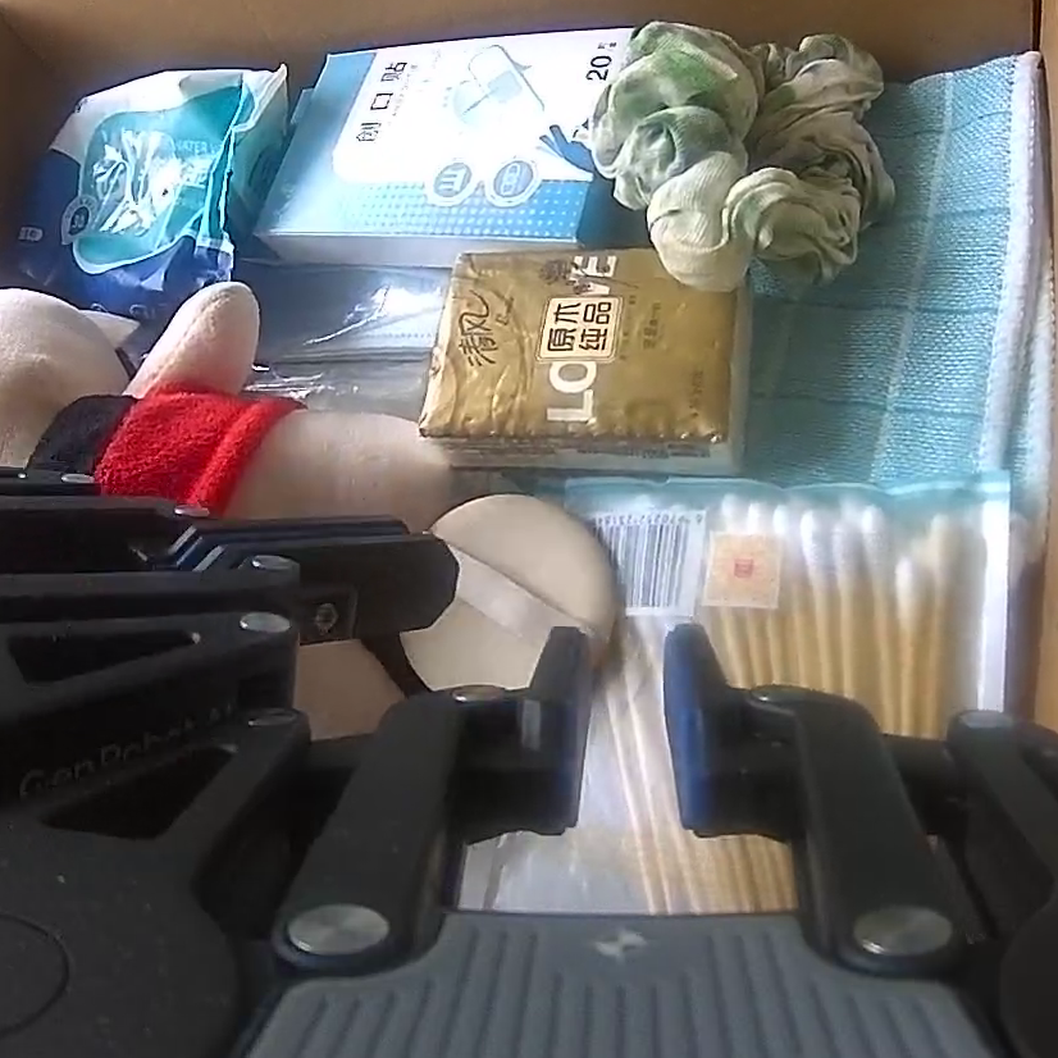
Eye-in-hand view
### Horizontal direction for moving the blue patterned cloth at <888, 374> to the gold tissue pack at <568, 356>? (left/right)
Left

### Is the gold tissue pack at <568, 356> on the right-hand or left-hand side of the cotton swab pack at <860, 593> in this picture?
Left

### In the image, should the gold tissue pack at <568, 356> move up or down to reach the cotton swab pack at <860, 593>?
Down

